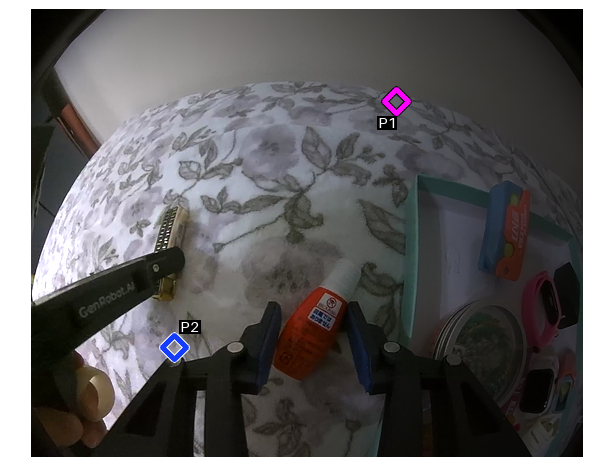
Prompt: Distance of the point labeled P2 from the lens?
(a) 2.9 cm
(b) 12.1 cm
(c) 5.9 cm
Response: b

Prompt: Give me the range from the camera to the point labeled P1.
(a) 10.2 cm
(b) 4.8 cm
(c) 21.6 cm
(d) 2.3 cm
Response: c

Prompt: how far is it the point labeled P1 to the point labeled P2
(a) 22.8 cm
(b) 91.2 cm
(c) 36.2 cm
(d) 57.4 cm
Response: c

